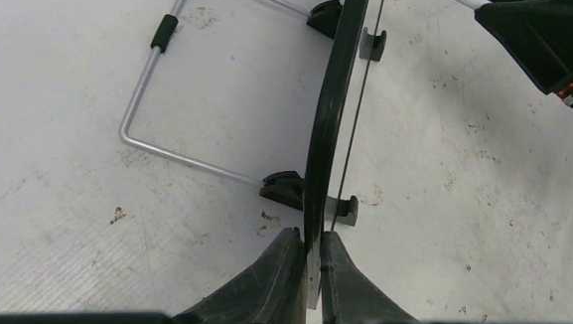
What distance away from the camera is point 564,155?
464 millimetres

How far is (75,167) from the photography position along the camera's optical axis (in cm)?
26.8

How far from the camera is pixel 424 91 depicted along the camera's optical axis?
40.6cm

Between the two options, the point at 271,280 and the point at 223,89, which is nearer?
the point at 271,280

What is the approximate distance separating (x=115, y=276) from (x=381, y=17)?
32.3 centimetres

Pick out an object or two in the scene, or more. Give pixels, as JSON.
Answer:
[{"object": "wire leg", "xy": [134, 103]}]

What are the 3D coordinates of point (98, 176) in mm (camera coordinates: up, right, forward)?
(-9, -113, 270)

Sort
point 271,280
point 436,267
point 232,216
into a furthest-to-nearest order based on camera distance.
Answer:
1. point 436,267
2. point 232,216
3. point 271,280

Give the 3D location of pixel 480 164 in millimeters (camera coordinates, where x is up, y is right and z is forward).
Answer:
(-2, 189, 404)

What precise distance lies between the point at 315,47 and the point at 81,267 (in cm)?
24.2

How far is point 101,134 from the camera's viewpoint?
0.28m

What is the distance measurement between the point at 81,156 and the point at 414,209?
0.820 ft

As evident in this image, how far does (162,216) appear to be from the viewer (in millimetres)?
276

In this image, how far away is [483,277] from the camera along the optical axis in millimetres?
360

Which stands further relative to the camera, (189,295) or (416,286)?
(416,286)

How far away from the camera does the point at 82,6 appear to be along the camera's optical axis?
30.4cm

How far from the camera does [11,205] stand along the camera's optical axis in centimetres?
24.8

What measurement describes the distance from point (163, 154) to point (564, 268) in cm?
39.8
